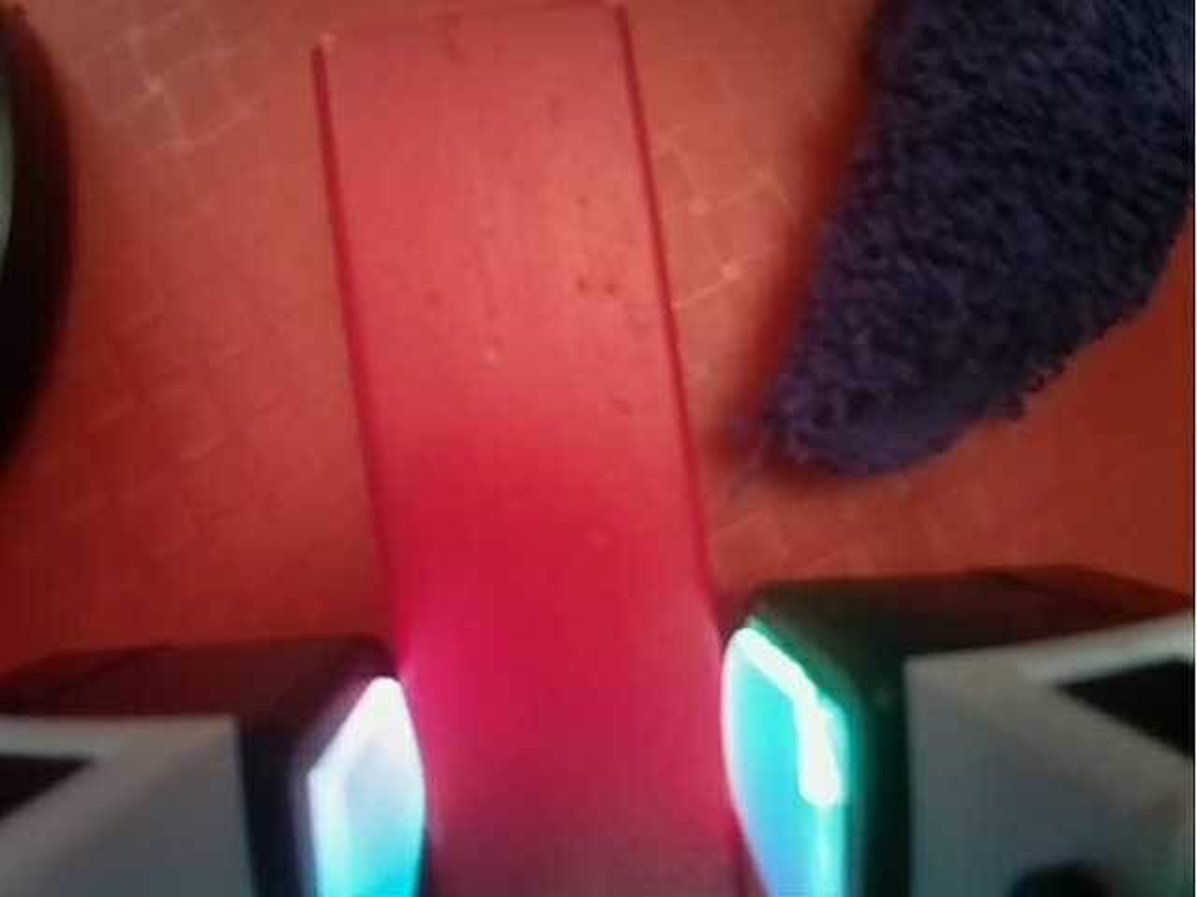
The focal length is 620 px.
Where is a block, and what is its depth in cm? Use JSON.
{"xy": [513, 428], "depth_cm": 6.2}
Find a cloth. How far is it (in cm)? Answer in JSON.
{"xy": [990, 243], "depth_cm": 5.3}
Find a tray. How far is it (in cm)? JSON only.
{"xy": [167, 468], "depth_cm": 6.5}
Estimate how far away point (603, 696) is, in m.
0.062
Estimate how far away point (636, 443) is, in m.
0.062
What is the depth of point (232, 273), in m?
0.065
